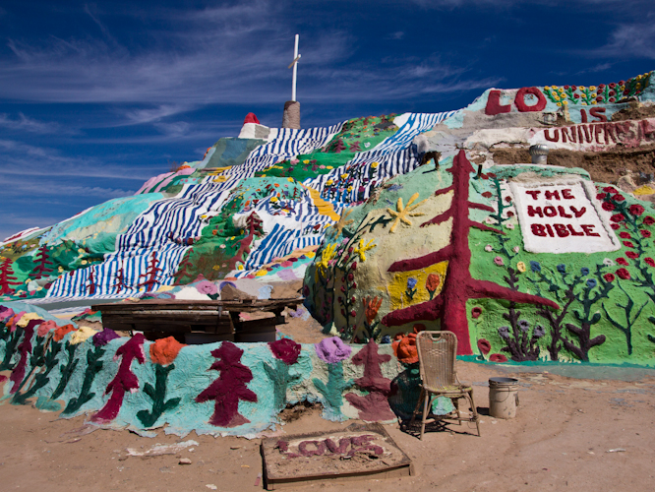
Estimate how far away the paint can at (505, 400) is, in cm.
416.4
